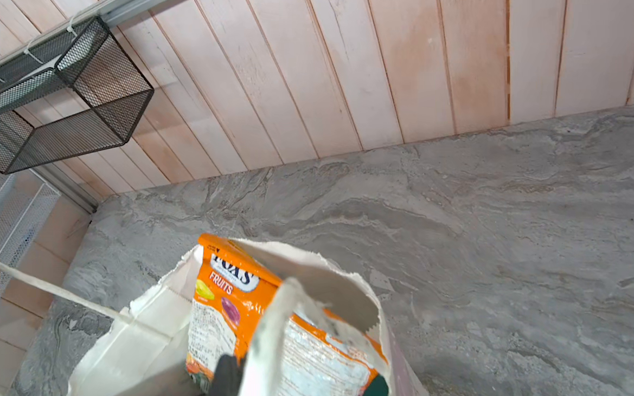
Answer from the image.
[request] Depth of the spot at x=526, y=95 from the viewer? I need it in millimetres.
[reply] 540mm or so.
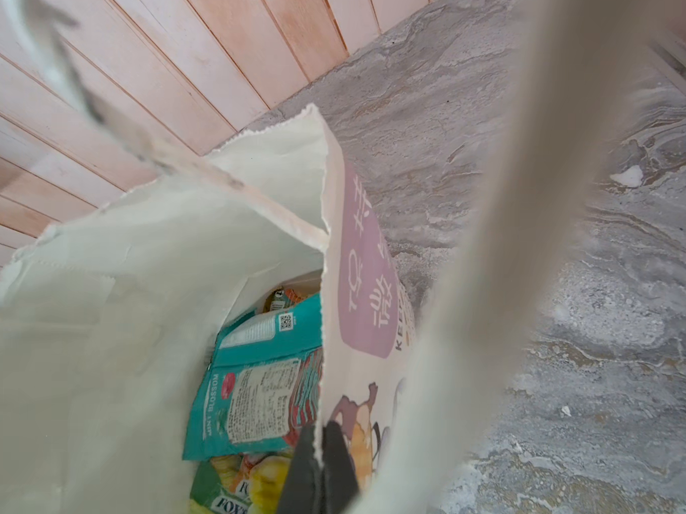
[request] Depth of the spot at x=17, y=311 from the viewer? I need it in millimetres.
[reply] 167mm or so.
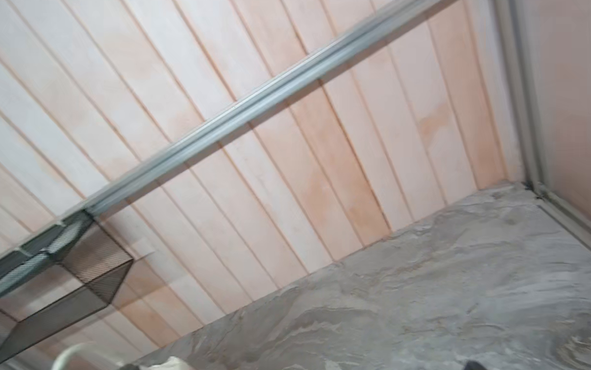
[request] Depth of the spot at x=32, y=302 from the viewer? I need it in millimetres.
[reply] 730mm or so.
